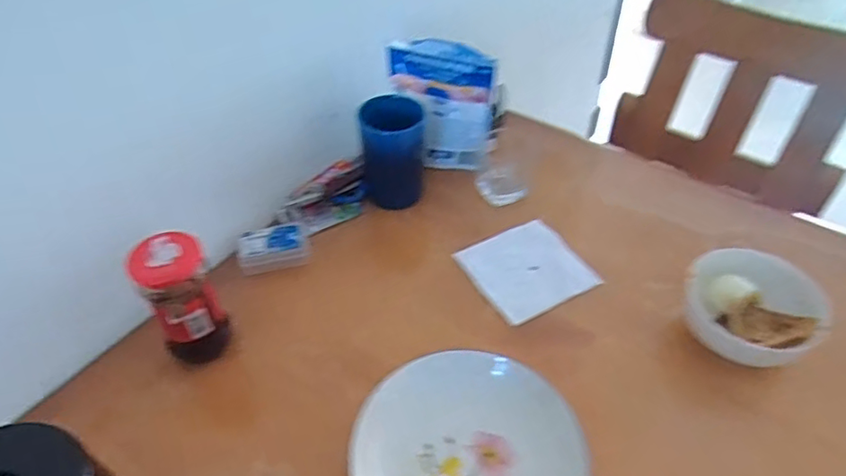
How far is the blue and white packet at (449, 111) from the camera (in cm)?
78.3
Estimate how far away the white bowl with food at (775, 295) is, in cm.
60.8
